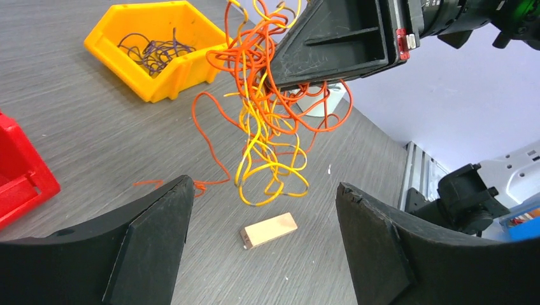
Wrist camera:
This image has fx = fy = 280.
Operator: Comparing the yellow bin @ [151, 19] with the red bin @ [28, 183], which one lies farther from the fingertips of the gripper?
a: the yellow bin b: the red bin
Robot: a
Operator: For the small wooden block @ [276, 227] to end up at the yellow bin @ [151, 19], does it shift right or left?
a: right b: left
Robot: b
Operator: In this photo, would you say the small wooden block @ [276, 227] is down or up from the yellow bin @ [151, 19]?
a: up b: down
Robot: b
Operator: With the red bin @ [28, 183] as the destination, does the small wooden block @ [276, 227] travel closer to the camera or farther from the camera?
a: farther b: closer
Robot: b
